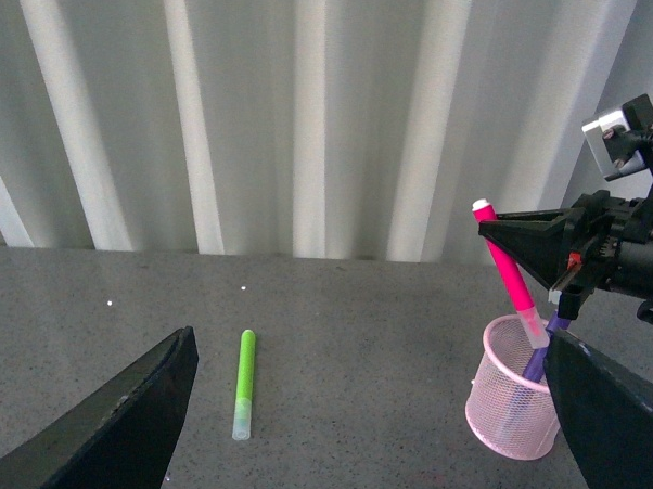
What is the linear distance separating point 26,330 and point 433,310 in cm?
49.4

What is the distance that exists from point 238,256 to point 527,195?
1.419 feet

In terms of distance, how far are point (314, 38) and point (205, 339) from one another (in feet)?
1.20

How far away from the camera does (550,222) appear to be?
27.6 centimetres

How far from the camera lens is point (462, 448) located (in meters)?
0.39

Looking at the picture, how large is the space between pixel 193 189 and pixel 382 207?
0.899ft

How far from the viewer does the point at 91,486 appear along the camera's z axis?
0.206 ft

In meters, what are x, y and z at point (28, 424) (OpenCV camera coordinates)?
(-0.274, 0.165, 0.391)

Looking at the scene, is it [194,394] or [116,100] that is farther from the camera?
[116,100]

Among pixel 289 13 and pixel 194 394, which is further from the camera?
pixel 289 13

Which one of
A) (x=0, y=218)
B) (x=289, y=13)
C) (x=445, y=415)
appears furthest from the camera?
(x=0, y=218)

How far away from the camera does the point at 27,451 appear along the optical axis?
62 millimetres

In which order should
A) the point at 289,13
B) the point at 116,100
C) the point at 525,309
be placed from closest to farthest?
the point at 525,309 < the point at 289,13 < the point at 116,100

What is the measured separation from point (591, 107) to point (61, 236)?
78.3 centimetres

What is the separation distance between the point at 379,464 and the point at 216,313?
27.0 cm

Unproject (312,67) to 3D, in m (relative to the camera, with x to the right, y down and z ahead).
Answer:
(-0.016, -0.209, 0.516)

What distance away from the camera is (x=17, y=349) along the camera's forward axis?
0.47m

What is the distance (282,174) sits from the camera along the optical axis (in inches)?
24.99

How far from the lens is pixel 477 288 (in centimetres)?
61.3

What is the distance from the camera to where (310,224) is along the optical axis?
2.074 feet

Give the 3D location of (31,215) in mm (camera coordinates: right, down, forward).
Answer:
(-431, -43, 630)

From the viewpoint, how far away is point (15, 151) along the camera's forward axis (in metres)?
0.58
